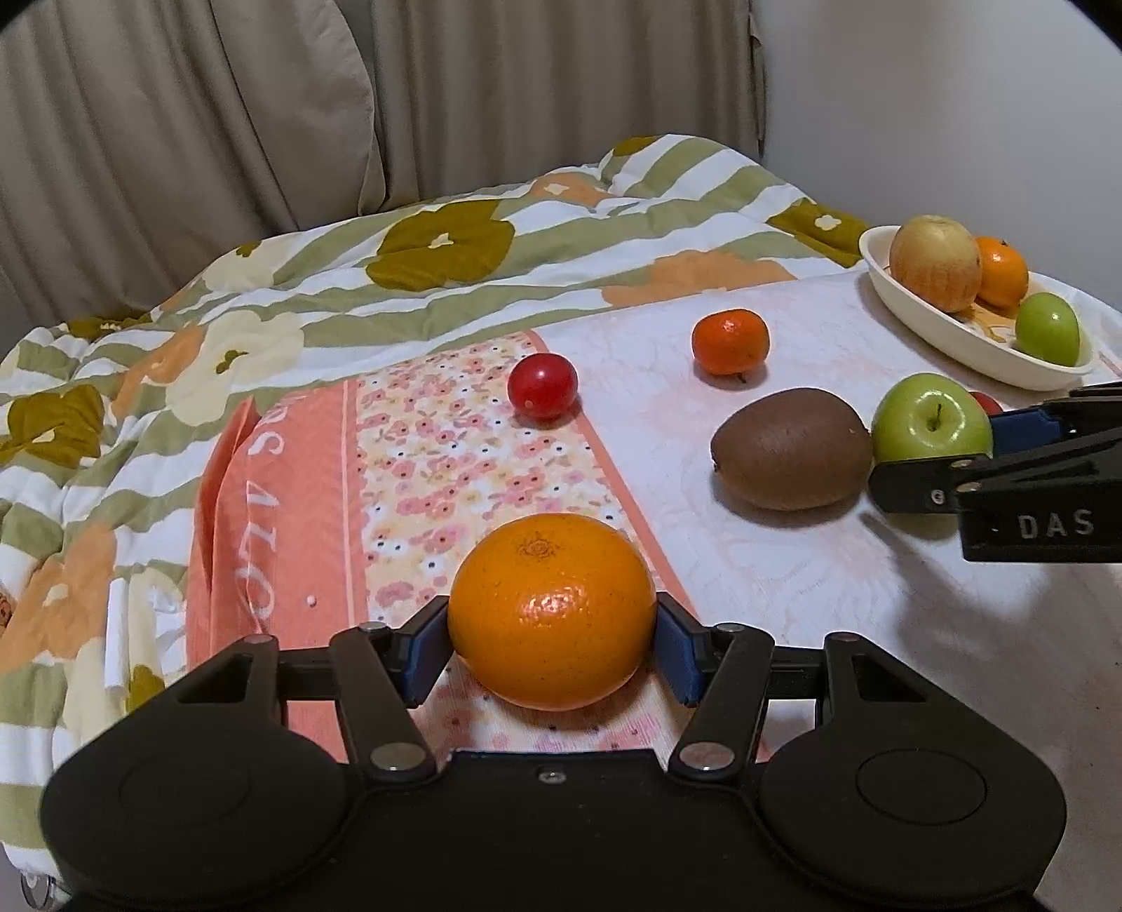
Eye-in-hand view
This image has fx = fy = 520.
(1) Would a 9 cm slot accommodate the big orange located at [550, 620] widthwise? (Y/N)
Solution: Y.
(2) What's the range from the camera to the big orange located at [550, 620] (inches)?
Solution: 4.7
